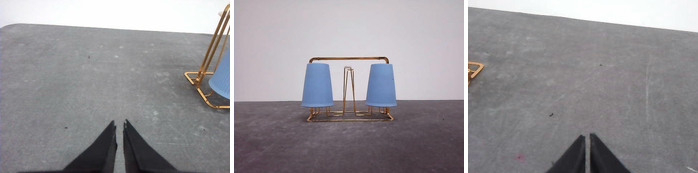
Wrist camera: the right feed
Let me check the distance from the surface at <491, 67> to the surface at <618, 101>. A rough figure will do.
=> 23 cm
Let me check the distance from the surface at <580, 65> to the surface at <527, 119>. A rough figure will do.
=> 18 cm
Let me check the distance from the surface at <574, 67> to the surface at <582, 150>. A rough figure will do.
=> 34 cm
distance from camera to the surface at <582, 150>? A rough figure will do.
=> 10 cm
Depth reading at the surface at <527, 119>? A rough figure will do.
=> 30 cm
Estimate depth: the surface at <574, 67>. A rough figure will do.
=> 44 cm
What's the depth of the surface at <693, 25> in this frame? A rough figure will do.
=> 68 cm
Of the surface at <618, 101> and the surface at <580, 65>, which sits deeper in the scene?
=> the surface at <580, 65>
